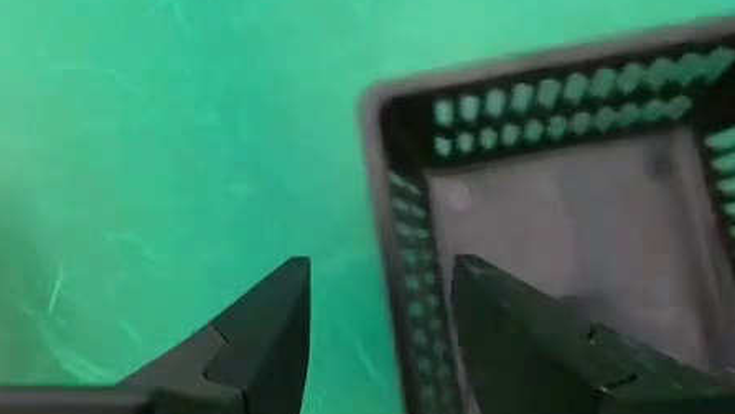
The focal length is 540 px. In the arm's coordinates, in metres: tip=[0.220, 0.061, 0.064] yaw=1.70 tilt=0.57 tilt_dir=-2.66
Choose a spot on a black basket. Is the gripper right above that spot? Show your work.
Black basket: at (628, 164)
Going straight down, the gripper lands at: (391, 277)
Error right in the picture: about 0.071 m
Error up in the picture: about 0.037 m
Picture right, in the arm's axes = (cos(yaw), sin(yaw)) = (cos(1.70), sin(1.70)) = (-0.129, 0.992)
Picture up, in the arm's axes = (-sin(yaw), cos(yaw)) = (-0.992, -0.129)
Move = error right * picture right + error up * picture up = 0.071 * (-0.129, 0.992) + 0.037 * (-0.992, -0.129) = (-0.046, 0.066) m
Target = tip + move = (0.220, 0.061) + (-0.046, 0.066) = (0.174, 0.127) m
Length of the move = sqrt((-0.046)^2 + 0.066^2) = 0.080 m
Lined up (within 0.02 m)? 0.080 >= 0.02, so no
